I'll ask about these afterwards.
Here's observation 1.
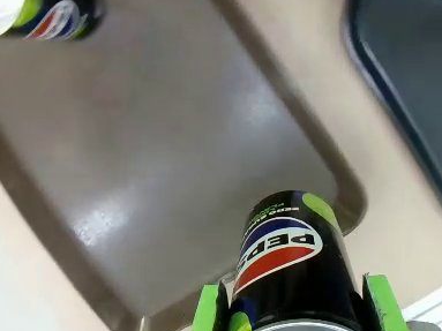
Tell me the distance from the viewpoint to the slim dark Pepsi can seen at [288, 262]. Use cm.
The slim dark Pepsi can seen at [288, 262] sits about 13.8 centimeters away.
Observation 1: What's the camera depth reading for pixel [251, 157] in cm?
I'd say 34.9 centimeters.
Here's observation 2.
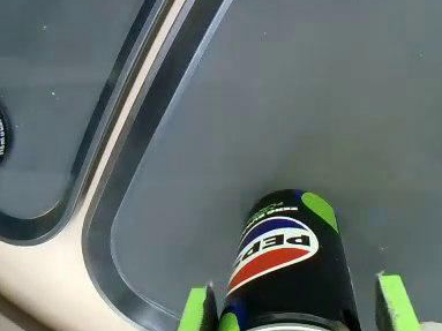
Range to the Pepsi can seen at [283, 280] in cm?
Around 12.9 centimeters.
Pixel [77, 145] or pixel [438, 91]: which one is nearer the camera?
I'd say pixel [438, 91].
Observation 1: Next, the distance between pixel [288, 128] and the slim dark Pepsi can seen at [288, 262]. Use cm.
Roughly 21.0 centimeters.
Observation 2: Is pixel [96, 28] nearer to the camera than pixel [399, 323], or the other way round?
Pixel [399, 323] sits closer.
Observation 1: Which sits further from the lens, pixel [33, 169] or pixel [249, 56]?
Pixel [33, 169], I'd say.
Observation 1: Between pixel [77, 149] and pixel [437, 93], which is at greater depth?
Pixel [77, 149], by depth.
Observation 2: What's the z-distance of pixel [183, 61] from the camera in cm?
That's 20.9 centimeters.
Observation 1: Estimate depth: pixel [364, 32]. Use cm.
Maybe 30.5 centimeters.
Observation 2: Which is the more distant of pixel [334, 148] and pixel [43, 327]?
pixel [43, 327]
